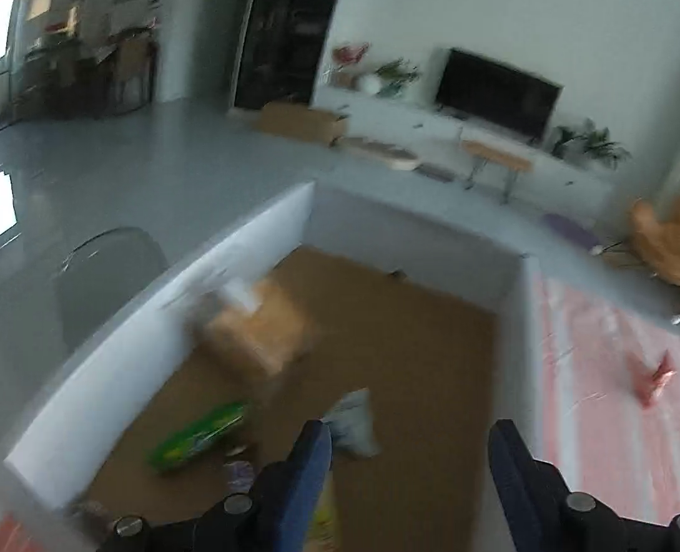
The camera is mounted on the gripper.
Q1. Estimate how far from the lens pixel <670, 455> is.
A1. roughly 32 cm

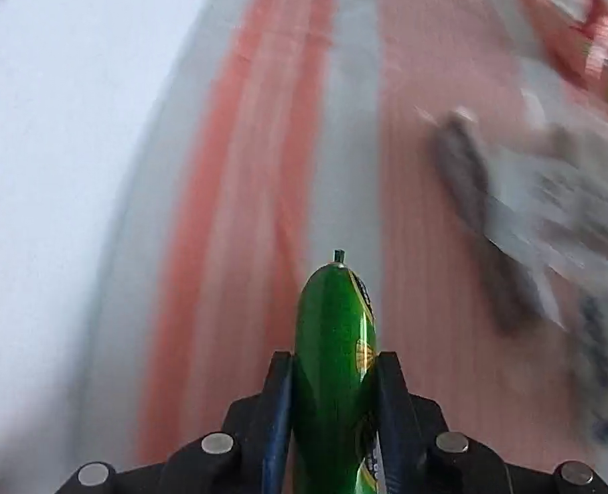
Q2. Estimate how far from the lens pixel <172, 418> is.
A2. roughly 12 cm

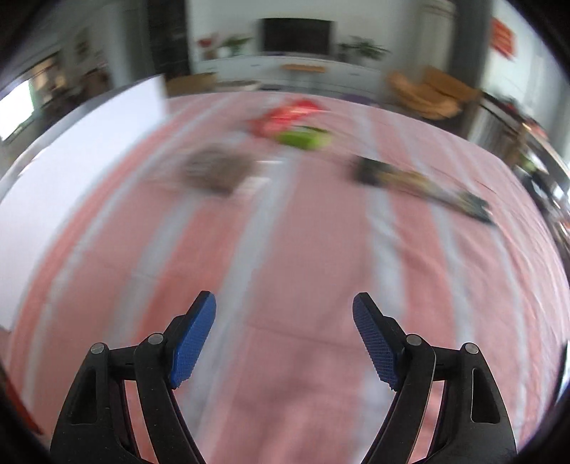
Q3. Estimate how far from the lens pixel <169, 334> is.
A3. roughly 7 cm

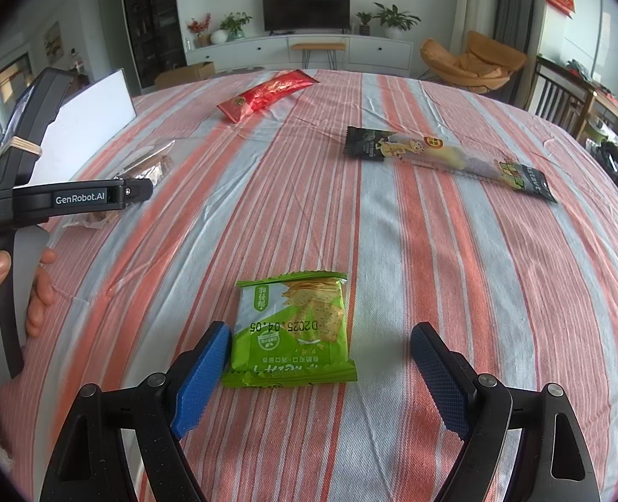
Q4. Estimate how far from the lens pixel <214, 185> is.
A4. roughly 20 cm

